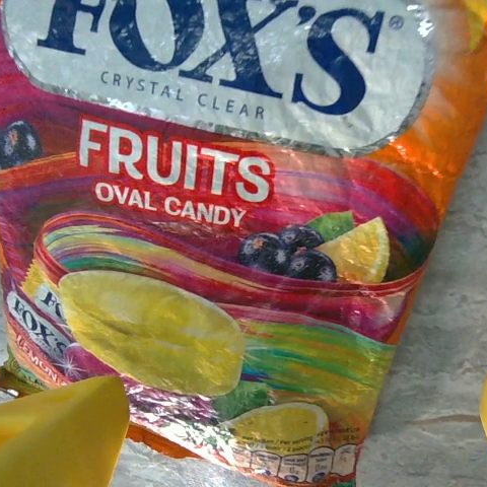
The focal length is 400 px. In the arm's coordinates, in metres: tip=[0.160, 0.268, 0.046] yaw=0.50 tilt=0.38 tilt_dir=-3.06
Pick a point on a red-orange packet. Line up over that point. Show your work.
Red-orange packet: at (219, 233)
Where the gripper would land: (315, 374)
Offset right in the picture ≈ -0.020 m
Offset up in the picture ≈ 0.037 m
Picture right, in the arm's axes = (cos(yaw), sin(yaw)) = (cos(0.50), sin(0.50)) = (0.878, 0.479)
Picture up, in the arm's axes = (-sin(yaw), cos(yaw)) = (-0.479, 0.878)
Move = offset right × picture right + offset up × picture up = -0.020 × (0.878, 0.479) + 0.037 × (-0.479, 0.878) = (-0.035, 0.023) m
Goal = tip + move = (0.160, 0.268) + (-0.035, 0.023) = (0.125, 0.291) m
Distance to move = √((-0.035)² + 0.023²) = 0.042 m
Lined up to begin with (within 0.02 m)? 0.042 ≥ 0.02, so no
